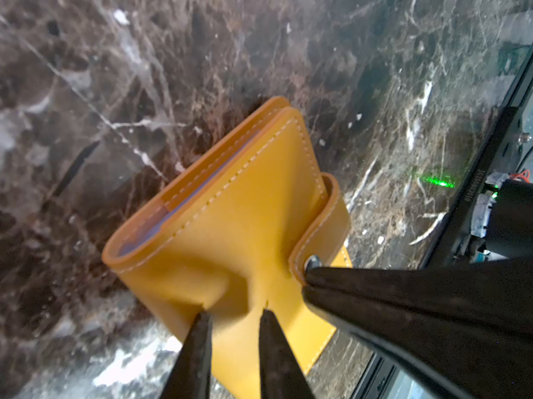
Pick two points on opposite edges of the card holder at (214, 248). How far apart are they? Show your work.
Physical size ≈ 7.7 cm
Edges: (175, 335), (337, 185)
Size in pixels = √((337 − 175)² + (335 − 185)²) = 221 px
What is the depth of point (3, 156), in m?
0.069
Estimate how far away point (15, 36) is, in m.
0.067
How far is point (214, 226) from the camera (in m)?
0.085
